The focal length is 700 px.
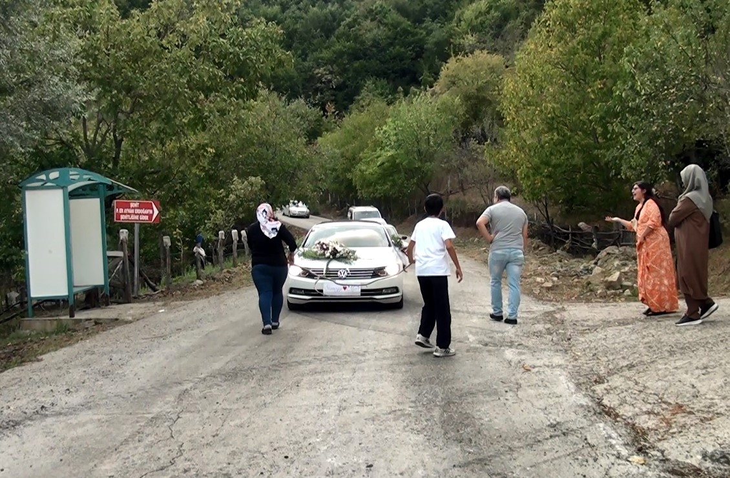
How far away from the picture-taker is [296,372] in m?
7.38

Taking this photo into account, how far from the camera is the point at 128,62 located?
15664 mm

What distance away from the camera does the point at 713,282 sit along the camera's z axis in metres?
15.6

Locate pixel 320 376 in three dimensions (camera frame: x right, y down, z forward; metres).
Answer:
(-0.46, 1.41, 7.18)

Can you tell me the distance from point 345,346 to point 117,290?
909 centimetres

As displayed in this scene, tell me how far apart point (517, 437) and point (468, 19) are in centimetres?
6875

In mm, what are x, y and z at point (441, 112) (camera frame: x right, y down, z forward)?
(4757, -7888, 43469)

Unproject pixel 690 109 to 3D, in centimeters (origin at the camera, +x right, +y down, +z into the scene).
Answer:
(721, -287, 1548)

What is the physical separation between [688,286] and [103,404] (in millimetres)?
6800

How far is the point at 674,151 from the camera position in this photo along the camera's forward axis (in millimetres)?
18016

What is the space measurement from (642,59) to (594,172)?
8.02 meters

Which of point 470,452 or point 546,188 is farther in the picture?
point 546,188

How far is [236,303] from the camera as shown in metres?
13.3

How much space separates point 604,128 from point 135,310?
16.1 m

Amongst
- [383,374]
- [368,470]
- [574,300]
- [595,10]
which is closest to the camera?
[368,470]

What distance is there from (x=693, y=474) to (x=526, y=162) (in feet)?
72.3

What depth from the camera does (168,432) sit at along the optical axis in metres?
5.61

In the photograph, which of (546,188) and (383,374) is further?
(546,188)

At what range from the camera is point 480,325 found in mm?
9852

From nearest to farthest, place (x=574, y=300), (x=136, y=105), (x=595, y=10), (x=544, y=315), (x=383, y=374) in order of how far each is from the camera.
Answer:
(x=383, y=374) < (x=544, y=315) < (x=574, y=300) < (x=136, y=105) < (x=595, y=10)

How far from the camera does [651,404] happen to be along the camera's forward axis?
5801 millimetres

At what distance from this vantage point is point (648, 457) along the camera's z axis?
478cm

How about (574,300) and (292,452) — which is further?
(574,300)
